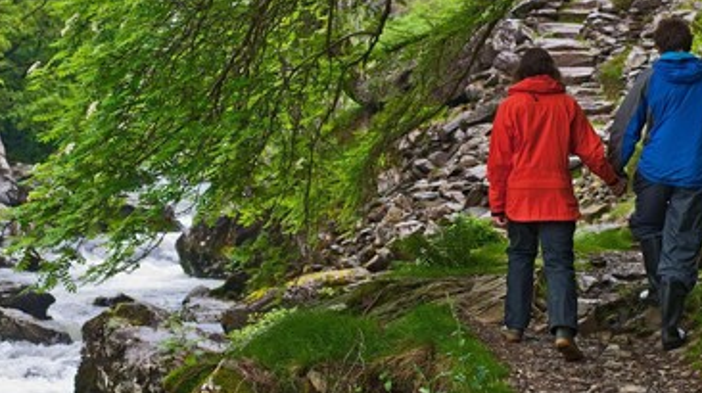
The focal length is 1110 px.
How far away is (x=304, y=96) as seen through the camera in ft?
28.0

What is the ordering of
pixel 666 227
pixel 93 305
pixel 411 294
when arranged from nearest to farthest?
pixel 666 227 < pixel 411 294 < pixel 93 305

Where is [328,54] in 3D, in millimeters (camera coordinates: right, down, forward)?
(-166, -1068, 8291)

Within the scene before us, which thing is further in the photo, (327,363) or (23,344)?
(23,344)

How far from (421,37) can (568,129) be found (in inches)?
87.1

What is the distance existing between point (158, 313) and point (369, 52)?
8.15 metres

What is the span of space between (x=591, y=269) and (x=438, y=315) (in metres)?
2.08

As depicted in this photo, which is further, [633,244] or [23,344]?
[23,344]

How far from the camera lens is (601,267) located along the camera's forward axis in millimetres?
9835

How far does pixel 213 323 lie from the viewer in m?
17.4

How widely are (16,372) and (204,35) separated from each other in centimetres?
1107

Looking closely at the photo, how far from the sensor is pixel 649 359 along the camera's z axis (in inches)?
300

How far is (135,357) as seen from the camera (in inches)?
510

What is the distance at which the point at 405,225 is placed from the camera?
630 inches

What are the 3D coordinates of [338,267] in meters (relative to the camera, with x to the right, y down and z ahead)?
(-0.18, 0.98, 15.42)

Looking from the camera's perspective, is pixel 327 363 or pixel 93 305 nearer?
pixel 327 363

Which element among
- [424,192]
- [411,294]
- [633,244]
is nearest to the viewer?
[411,294]

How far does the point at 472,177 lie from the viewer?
1704cm

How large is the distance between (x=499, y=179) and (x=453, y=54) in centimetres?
191

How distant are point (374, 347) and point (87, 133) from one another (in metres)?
2.52

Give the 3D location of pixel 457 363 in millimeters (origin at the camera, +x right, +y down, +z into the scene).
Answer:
(687, 1081, 7289)

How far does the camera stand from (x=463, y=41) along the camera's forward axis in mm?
9377

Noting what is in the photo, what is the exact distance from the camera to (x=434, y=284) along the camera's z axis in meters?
9.51
